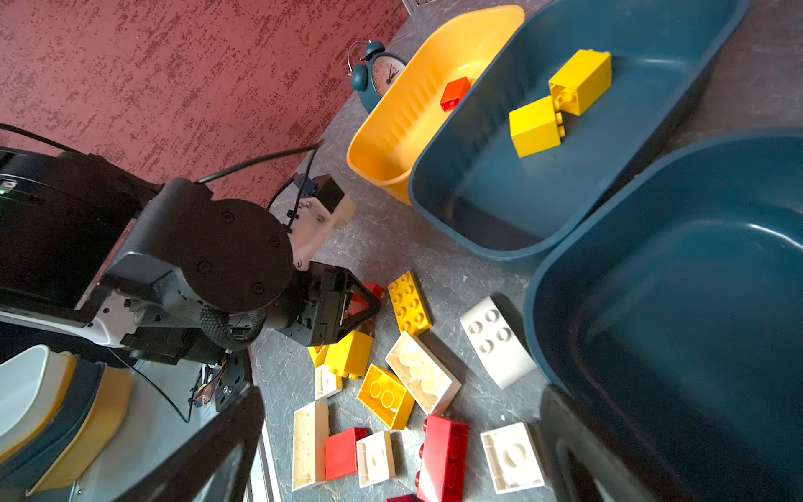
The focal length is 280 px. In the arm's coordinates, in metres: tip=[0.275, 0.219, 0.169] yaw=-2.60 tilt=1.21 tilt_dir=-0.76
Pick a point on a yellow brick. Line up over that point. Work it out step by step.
Yellow brick: at (581, 80)
Going straight down, the gripper lands at: (518, 439)
Error right in the picture ~ 0.132 m
Error up in the picture ~ 0.245 m
Picture right, in the arm's axes = (cos(yaw), sin(yaw)) = (cos(-2.60), sin(-2.60)) = (-0.857, -0.516)
Picture up, in the arm's axes = (-sin(yaw), cos(yaw)) = (0.516, -0.857)
Move = error right * picture right + error up * picture up = 0.132 * (-0.857, -0.516) + 0.245 * (0.516, -0.857) = (0.013, -0.278) m
New position = tip + move = (0.275, 0.219) + (0.013, -0.278) = (0.288, -0.059) m
Distance to move = sqrt(0.013**2 + (-0.278)**2) = 0.278 m
Lined up already (within 0.02 m)? 0.278 >= 0.02, so no
